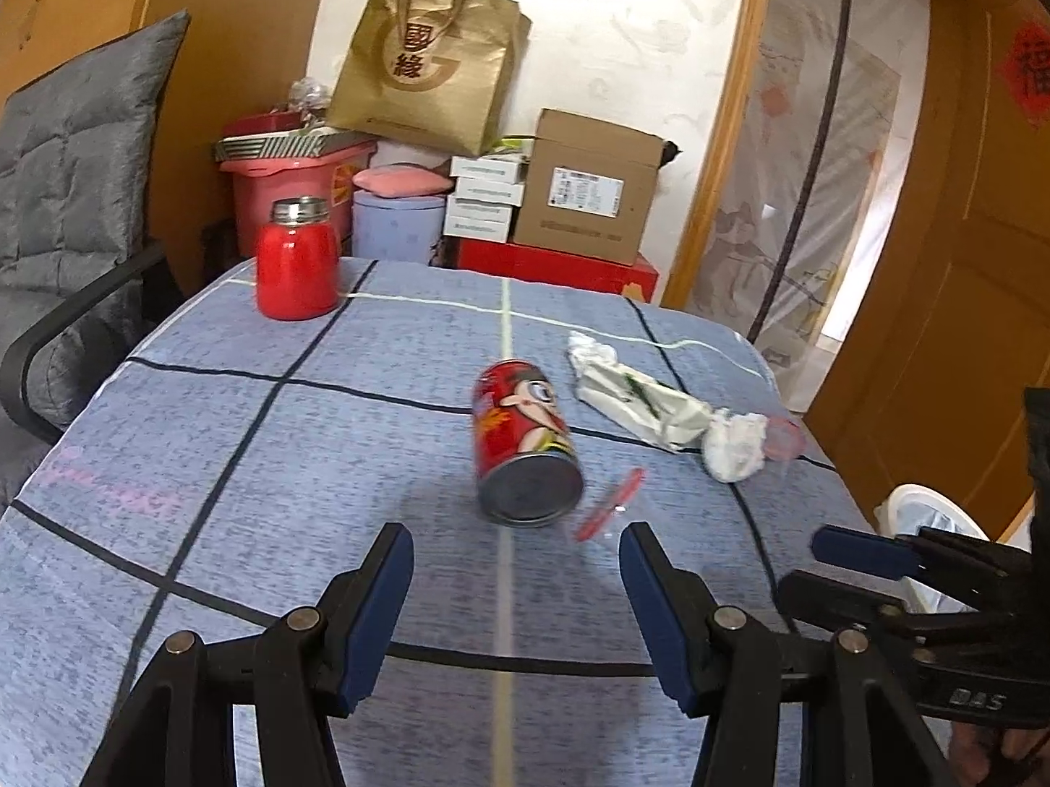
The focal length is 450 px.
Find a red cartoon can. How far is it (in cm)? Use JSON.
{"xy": [524, 441], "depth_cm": 20.1}
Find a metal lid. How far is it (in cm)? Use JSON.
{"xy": [301, 212], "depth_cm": 32.1}
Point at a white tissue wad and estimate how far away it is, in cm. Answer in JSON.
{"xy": [735, 446], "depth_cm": 26.5}
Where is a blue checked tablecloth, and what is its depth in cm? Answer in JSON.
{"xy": [307, 459], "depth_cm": 22.7}
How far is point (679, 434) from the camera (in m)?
0.284
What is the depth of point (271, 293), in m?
0.335
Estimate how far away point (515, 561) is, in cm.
20.2
